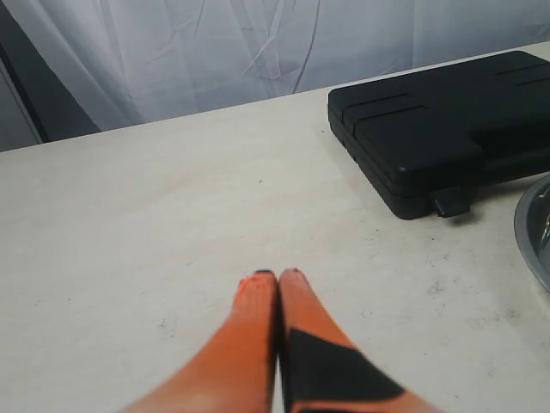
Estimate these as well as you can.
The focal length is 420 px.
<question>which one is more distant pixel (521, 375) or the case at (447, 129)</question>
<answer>The case at (447, 129)</answer>
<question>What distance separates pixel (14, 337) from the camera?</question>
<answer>About 35.5 cm</answer>
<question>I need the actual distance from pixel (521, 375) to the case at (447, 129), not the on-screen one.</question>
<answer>About 22.0 cm</answer>
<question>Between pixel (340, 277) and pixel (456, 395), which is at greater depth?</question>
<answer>Pixel (340, 277)</answer>
